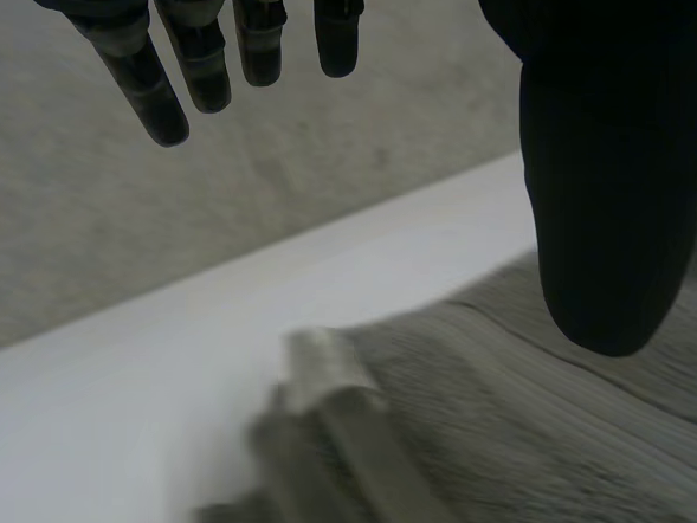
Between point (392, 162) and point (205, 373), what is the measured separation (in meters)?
0.50

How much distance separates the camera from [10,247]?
558 millimetres

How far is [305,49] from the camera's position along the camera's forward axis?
2.166ft

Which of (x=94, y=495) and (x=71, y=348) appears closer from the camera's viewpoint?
(x=94, y=495)

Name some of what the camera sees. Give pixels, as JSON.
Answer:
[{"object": "towel", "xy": [533, 430]}]

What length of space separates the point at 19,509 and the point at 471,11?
0.85 m

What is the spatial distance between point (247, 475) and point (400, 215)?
451mm

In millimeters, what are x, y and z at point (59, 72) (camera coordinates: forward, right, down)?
(545, -340, -223)

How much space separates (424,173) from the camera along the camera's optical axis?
2.565ft

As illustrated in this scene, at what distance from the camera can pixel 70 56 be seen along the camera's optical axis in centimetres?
54.5

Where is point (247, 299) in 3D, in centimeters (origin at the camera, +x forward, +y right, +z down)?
(49.3, -10.6, 4.1)

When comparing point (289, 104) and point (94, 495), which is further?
point (289, 104)

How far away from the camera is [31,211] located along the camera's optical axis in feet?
1.84

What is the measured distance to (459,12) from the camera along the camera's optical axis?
756 millimetres

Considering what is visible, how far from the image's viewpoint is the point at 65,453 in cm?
31.2

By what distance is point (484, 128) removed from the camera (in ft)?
2.69

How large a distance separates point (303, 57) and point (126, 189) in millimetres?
306

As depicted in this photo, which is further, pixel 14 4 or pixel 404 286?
pixel 14 4
